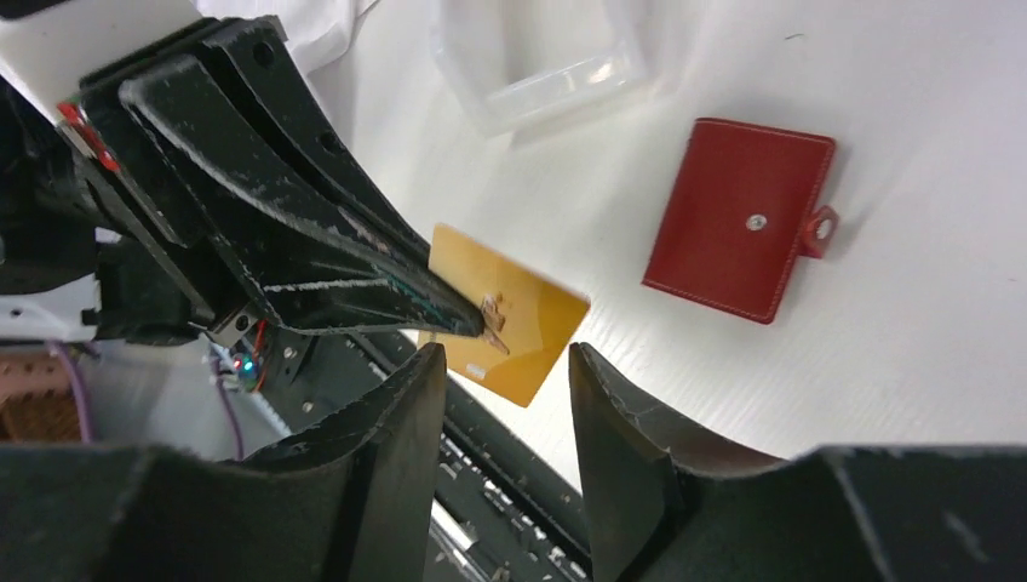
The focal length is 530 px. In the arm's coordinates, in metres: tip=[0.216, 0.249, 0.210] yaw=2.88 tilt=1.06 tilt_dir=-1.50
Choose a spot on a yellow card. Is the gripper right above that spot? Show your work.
Yellow card: pixel (533, 312)
Spot straight below the gripper: (554, 349)
Gap right in the picture: about -0.002 m
Gap up in the picture: about 0.012 m
Picture right, in the arm's axes = (cos(yaw), sin(yaw)) = (cos(2.88), sin(2.88)) = (-0.966, 0.259)
Picture up, in the arm's axes = (-sin(yaw), cos(yaw)) = (-0.259, -0.966)
Move = gap right * picture right + gap up * picture up = -0.002 * (-0.966, 0.259) + 0.012 * (-0.259, -0.966) = (-0.001, -0.012) m
Goal = tip + move = (0.216, 0.249) + (-0.001, -0.012) = (0.215, 0.237) m
Distance to move = sqrt((-0.001)^2 + (-0.012)^2) = 0.012 m
Lined up (within 0.02 m)? 0.012 < 0.02, so yes
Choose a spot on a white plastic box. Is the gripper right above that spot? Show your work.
White plastic box: pixel (537, 57)
Spot straight below the gripper: (554, 349)
Gap right in the picture: about -0.090 m
Gap up in the picture: about 0.207 m
Picture right, in the arm's axes = (cos(yaw), sin(yaw)) = (cos(2.88), sin(2.88)) = (-0.966, 0.259)
Picture up, in the arm's axes = (-sin(yaw), cos(yaw)) = (-0.259, -0.966)
Move = gap right * picture right + gap up * picture up = -0.090 * (-0.966, 0.259) + 0.207 * (-0.259, -0.966) = (0.033, -0.223) m
Goal = tip + move = (0.216, 0.249) + (0.033, -0.223) = (0.249, 0.026) m
Distance to move = sqrt(0.033^2 + (-0.223)^2) = 0.225 m
Lined up (within 0.02 m)? 0.225 >= 0.02, so no
